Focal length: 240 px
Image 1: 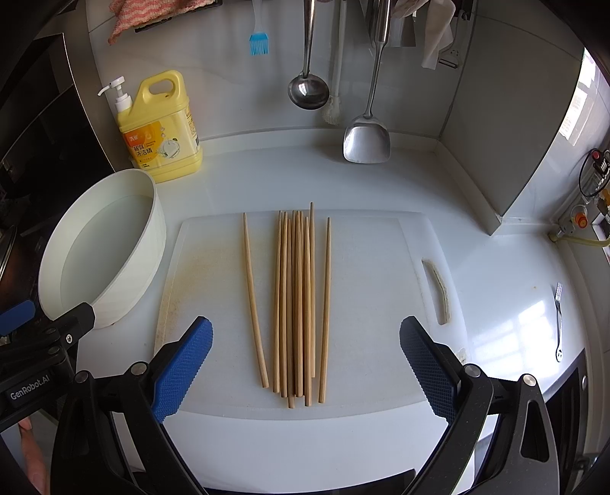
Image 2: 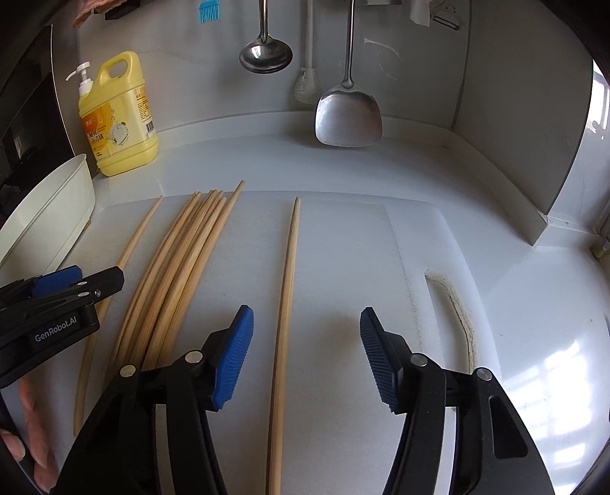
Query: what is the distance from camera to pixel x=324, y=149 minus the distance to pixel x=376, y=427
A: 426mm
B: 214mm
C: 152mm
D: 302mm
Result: B
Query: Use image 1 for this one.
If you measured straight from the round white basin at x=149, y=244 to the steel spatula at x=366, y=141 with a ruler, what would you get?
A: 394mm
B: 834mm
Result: A
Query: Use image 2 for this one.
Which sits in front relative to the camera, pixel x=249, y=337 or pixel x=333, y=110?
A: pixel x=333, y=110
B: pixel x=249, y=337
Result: B
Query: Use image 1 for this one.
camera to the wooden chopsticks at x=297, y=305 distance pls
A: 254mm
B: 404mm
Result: A
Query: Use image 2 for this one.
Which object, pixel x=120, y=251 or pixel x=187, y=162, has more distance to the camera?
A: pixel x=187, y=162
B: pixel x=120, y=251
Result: A
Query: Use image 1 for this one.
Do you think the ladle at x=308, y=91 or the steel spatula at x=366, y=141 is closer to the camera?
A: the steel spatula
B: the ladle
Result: B
